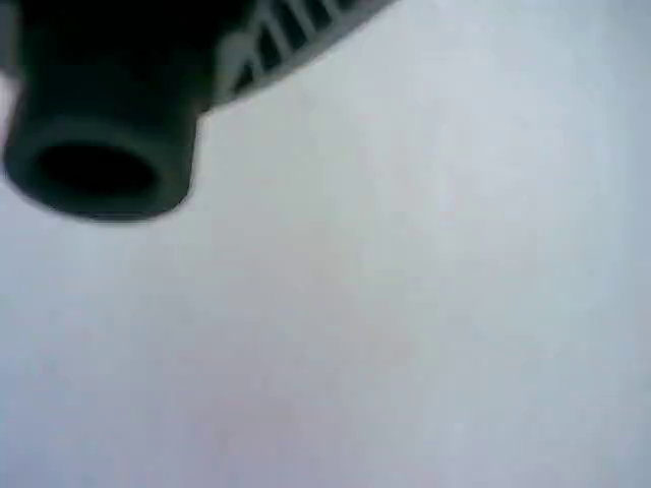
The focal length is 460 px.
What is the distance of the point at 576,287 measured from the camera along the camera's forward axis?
0.668 ft

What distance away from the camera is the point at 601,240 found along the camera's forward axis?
0.654 ft

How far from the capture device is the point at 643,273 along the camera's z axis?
7.71 inches

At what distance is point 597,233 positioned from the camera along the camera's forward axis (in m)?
0.199

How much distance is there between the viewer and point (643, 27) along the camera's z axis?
0.614 ft

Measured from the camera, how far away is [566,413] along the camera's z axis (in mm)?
209

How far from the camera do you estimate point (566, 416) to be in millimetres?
209

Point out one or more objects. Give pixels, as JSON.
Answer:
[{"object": "black sleeve", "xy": [97, 153]}]

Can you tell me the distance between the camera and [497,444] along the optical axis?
0.218 m
